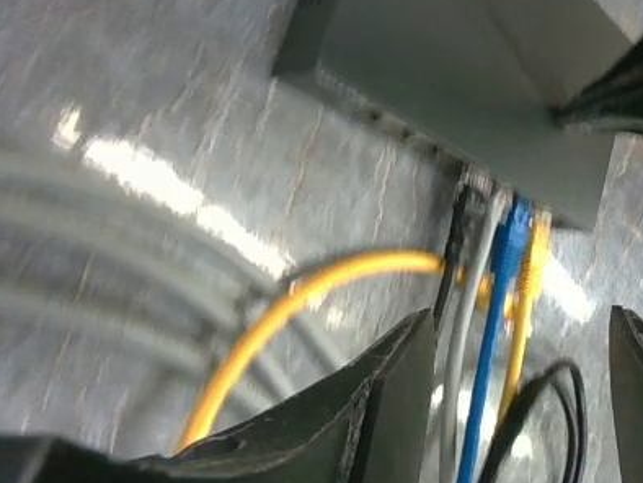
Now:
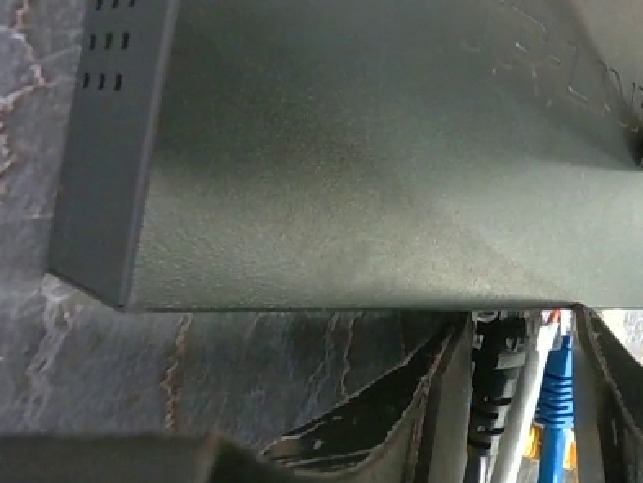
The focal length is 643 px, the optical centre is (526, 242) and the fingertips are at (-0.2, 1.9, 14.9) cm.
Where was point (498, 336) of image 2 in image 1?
[468, 192]
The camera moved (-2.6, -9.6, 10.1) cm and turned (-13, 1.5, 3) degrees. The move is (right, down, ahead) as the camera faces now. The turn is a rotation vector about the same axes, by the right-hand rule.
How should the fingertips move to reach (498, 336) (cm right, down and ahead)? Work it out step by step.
Same point in image 1: (468, 192)
Lens distortion: small
Without the rotation = (468, 192) rotated by (13, -1.5, -3) degrees = (441, 43)
Disparity in y = 43 − 336 = -293 px
Pixels from centre = 43 − 242 = -199 px
Depth = (focal length × move down − pixels from centre × move ahead) ÷ disparity = (643 × (-9.6) − (-199) × 10.1) ÷ (-293) = (-6172.8 − (-2009.9)) ÷ (-293) = -4162.9 ÷ (-293) = 14.2 cm
Right of the camera = (x − centre x) × depth ÷ focal length = (498 − 526) × 14.2 ÷ 643 = -0.6 cm
Down from the camera = (y − centre y) × depth ÷ focal length = (336 − 242) × 14.2 ÷ 643 = 2.1 cm
From the fingertips = (right, down, depth) − fingertips = (-0.6, 2.1, 14.2) − (-0.2, 1.9, 14.9) = (-0.4, 0.2, -0.7) cm
Between the fingers? yes
